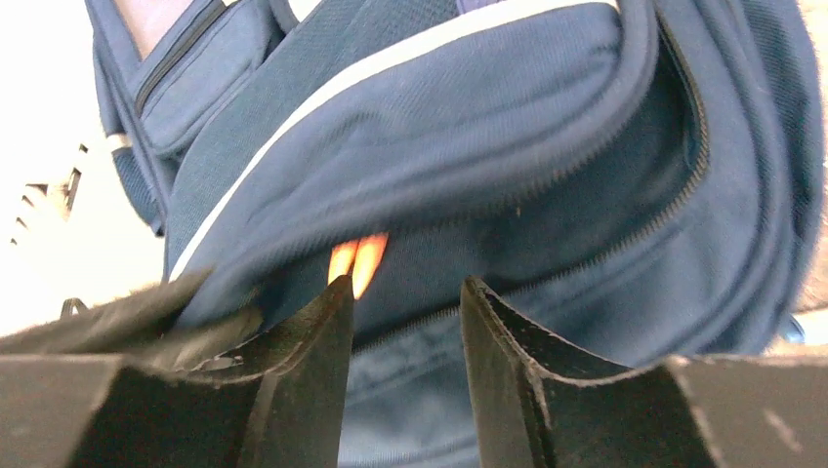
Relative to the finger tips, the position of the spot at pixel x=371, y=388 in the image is lower.
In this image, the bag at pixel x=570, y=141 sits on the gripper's right.
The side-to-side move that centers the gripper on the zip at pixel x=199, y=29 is 116 mm to the left.
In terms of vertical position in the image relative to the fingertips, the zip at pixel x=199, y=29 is further up.
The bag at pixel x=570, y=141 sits 79 mm from the camera.
